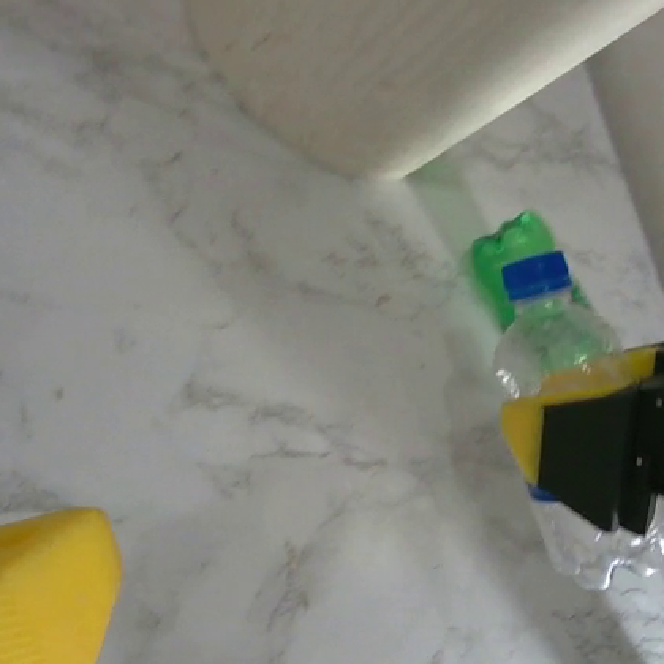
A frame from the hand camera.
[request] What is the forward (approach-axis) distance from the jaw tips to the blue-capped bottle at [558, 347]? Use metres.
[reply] 0.189 m
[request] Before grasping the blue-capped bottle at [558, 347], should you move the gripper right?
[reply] yep
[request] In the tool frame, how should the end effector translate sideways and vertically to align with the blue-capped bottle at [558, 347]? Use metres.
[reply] 0.070 m right, then 0.070 m down
